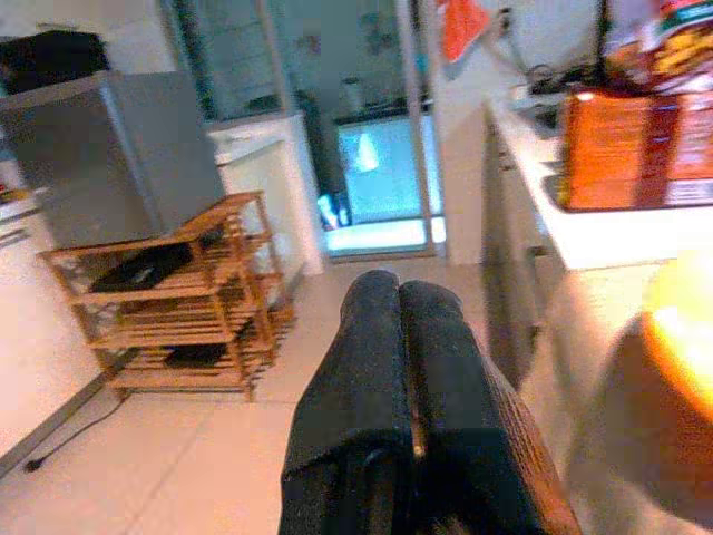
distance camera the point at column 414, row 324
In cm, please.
The depth is 7.6 centimeters.
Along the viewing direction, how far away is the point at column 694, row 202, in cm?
Depth: 45.5 centimeters.
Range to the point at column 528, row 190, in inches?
The camera is 23.8 inches from the point at column 528, row 190.
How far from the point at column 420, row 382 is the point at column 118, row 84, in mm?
About 1318 millimeters apart.
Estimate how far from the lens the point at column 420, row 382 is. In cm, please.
About 6.4 centimeters from the camera.
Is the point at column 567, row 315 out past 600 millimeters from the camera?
No
